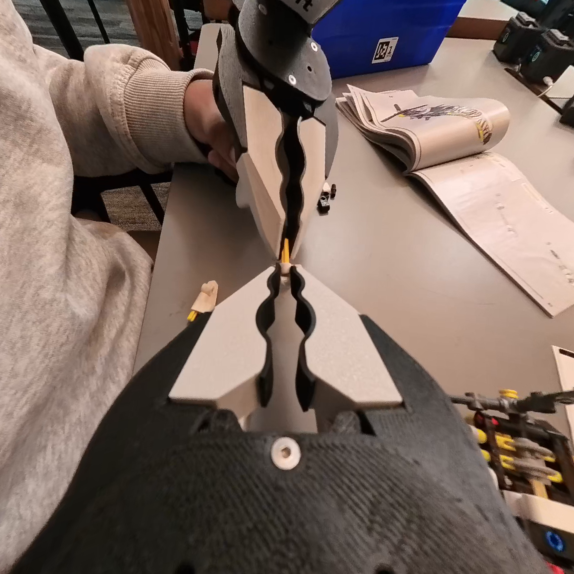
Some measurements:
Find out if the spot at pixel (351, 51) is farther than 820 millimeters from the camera no
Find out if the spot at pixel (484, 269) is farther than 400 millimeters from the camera no
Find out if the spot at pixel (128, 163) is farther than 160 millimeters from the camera yes
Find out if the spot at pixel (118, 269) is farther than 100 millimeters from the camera yes
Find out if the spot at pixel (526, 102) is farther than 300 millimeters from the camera yes
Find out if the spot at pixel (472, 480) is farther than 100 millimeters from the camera no
